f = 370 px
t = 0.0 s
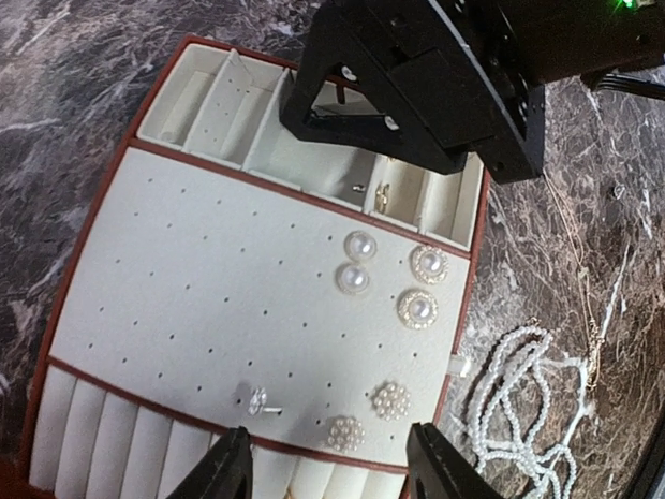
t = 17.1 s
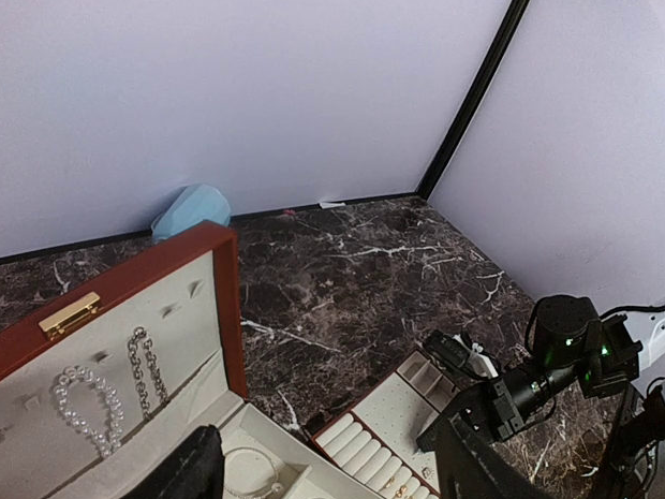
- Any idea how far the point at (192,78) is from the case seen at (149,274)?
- about 339 mm
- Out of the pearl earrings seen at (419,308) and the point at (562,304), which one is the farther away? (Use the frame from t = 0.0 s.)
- the point at (562,304)
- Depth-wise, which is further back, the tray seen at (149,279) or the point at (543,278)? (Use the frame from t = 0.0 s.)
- the point at (543,278)
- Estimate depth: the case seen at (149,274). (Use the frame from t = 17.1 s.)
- about 180 mm
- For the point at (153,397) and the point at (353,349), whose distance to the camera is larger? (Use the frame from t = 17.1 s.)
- the point at (353,349)
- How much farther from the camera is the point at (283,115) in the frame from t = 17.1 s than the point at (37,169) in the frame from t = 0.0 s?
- 413 mm
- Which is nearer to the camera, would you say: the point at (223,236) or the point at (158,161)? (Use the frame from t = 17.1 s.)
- the point at (223,236)
